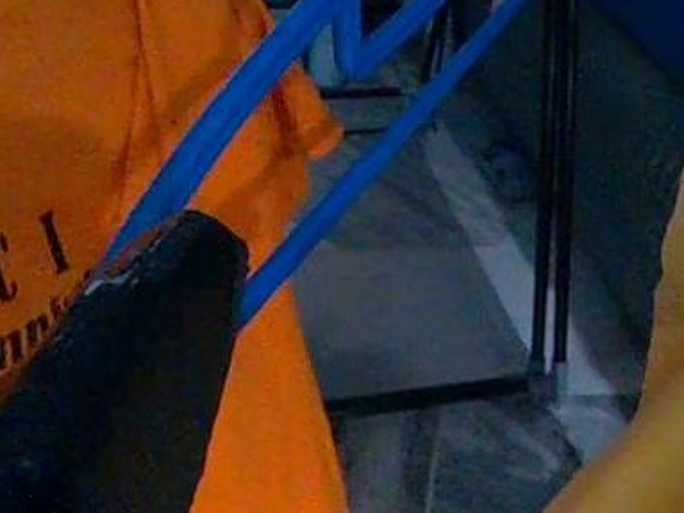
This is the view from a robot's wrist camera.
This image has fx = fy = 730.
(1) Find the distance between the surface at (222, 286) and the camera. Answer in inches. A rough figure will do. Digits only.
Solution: 4
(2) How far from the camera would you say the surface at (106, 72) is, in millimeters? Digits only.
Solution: 273
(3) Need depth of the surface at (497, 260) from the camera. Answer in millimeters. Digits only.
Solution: 1117
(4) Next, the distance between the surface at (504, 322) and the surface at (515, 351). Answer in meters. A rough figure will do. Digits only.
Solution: 0.05
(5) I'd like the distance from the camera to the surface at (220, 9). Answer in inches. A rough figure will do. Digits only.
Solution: 12
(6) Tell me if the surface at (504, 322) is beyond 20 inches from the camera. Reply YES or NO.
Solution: YES
